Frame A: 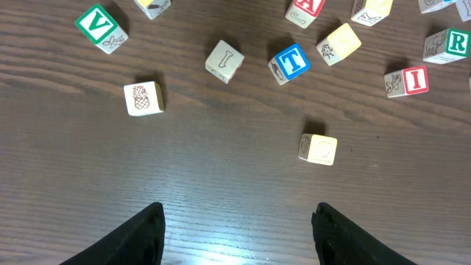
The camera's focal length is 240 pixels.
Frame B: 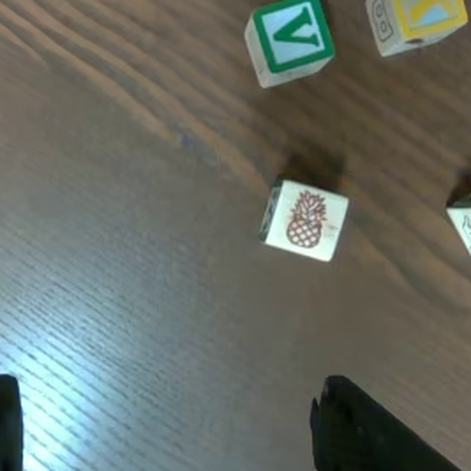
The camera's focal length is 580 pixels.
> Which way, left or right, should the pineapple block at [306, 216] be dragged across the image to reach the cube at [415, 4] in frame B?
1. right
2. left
1
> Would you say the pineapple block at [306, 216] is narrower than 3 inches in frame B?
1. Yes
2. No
1
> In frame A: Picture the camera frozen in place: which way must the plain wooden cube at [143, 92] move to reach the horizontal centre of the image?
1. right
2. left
1
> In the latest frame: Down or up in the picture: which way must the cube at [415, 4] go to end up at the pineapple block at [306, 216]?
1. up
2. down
2
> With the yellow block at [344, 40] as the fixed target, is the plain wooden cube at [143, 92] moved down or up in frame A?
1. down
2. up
2
